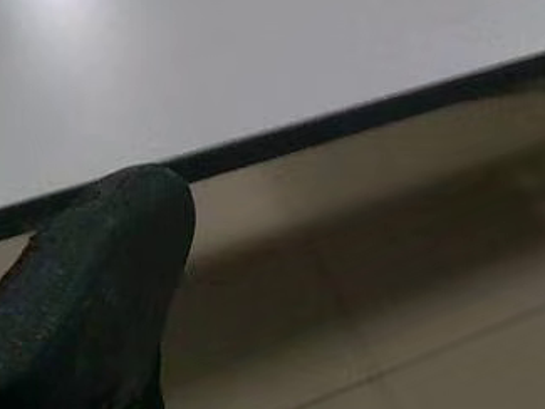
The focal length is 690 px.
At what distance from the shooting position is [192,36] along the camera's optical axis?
29.8cm

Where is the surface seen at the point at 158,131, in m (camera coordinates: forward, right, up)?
(0.252, -0.041, 0.027)

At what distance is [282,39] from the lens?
0.293 metres

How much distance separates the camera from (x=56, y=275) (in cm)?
6.9

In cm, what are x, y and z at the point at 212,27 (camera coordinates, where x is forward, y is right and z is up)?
(30.2, -2.7, 7.9)

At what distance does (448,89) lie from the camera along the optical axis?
0.269 meters

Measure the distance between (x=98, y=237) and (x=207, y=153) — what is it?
0.172 metres

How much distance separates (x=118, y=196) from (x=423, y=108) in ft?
0.678

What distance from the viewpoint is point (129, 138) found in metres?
0.251

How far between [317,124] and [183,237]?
0.541ft

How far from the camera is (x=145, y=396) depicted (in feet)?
0.277

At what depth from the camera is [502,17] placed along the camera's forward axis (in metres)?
0.299

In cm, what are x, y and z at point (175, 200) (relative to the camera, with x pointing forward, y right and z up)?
(9.3, -1.3, 0.1)

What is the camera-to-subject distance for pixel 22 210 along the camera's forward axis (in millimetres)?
234

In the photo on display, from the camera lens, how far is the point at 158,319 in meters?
0.088

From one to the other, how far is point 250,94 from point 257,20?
56 mm
